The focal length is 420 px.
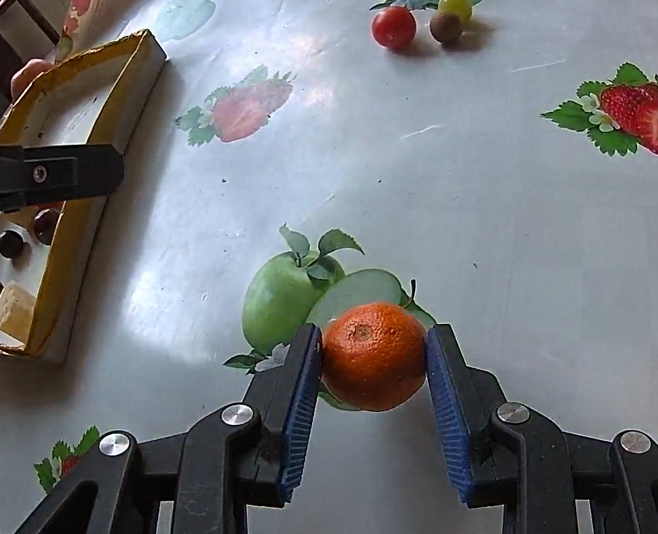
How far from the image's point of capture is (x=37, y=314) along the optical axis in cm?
20.4

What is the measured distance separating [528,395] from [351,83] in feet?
0.676

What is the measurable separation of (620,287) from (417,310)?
85 mm

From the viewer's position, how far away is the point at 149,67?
31.1 centimetres

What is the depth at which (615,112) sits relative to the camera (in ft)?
0.561

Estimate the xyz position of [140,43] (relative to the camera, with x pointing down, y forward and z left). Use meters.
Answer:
(-0.187, 0.297, 0.169)

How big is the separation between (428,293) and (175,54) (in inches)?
12.85

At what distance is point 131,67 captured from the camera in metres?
0.287

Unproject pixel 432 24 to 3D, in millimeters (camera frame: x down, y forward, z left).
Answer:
(-155, 229, -64)

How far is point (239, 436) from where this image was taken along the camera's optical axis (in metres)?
0.078

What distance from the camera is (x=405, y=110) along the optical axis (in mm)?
220

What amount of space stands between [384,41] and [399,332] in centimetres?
20.7

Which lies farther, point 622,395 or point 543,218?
point 543,218

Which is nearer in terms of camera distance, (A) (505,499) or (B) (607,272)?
(A) (505,499)

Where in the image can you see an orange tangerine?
[374, 355]

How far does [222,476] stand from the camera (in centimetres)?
6.7

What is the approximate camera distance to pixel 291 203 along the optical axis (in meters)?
0.215

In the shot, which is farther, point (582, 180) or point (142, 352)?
point (142, 352)
